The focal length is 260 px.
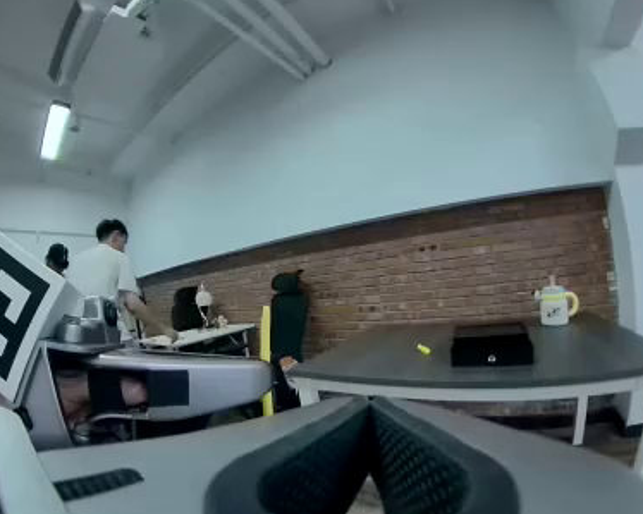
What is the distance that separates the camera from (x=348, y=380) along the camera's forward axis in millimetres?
739

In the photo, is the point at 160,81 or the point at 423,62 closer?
the point at 423,62

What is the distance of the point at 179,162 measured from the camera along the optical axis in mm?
3017

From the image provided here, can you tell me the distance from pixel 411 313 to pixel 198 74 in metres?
3.114

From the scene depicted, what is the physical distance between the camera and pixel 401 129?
148.5cm

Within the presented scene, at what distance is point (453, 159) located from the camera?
1304mm

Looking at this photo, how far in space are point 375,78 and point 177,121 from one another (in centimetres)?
271.2

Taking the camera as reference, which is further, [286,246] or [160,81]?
[160,81]

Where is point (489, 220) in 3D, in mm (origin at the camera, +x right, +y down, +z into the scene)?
(944, -221, 1286)

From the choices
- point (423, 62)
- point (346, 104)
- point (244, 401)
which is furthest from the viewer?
point (346, 104)

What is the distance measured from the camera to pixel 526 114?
1069 mm

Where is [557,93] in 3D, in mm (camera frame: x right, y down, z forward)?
(1263, -958, 960)

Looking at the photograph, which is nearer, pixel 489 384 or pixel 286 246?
pixel 489 384

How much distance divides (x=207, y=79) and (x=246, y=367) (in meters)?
3.319

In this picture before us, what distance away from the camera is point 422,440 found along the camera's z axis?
6.1 cm

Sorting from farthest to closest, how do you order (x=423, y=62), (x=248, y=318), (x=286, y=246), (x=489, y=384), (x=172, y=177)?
(x=172, y=177), (x=248, y=318), (x=286, y=246), (x=423, y=62), (x=489, y=384)

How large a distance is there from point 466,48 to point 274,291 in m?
2.267

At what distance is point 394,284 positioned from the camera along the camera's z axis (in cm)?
159.6

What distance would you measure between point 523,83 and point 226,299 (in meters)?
2.938

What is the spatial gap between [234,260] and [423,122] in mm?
1991

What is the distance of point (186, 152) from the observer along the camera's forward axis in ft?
9.624

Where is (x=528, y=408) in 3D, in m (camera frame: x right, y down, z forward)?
(1.184, 0.890, 1.077)

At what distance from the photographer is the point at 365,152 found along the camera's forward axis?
1618 millimetres
